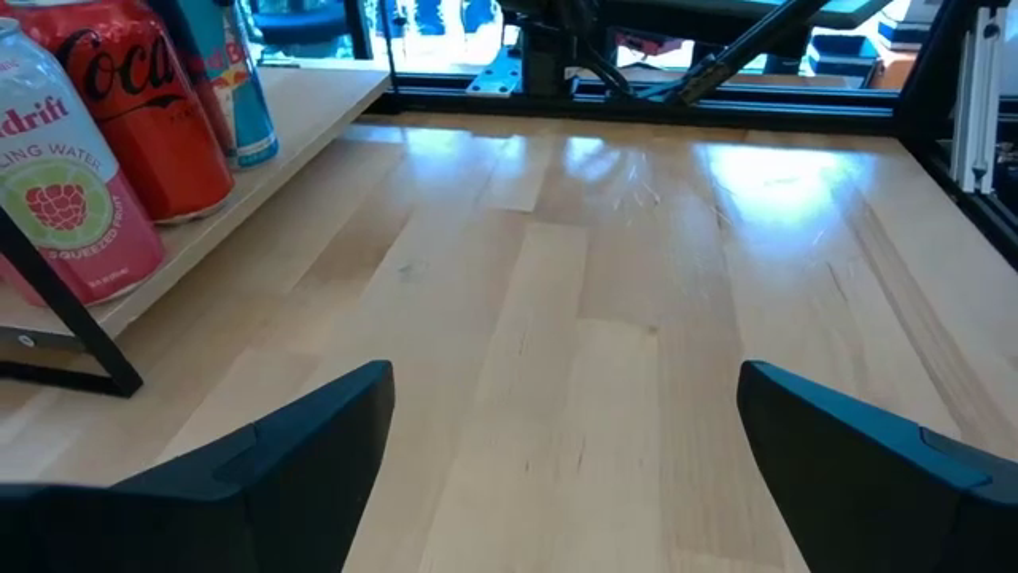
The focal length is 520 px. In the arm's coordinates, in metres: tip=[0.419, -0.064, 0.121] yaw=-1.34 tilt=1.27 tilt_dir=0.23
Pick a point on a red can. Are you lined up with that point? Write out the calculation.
Red can: pixel (104, 37)
Where the gripper would land if lowered vertically: below the picture
Offset right in the picture ≈ -0.203 m
Offset up in the picture ≈ 0.188 m
Picture right, in the arm's axes = (cos(yaw), sin(yaw)) = (cos(-1.34), sin(-1.34)) = (0.229, -0.973)
Picture up, in the arm's axes = (-sin(yaw), cos(yaw)) = (0.973, 0.229)
Move = offset right * picture right + offset up * picture up = -0.203 * (0.229, -0.973) + 0.188 * (0.973, 0.229) = (0.136, 0.241) m
New position = tip + move = (0.419, -0.064) + (0.136, 0.241) = (0.555, 0.177) m
Length of the move = sqrt(0.136^2 + 0.241^2) = 0.277 m
Lined up (within 0.02 m)? 0.277 >= 0.02, so no
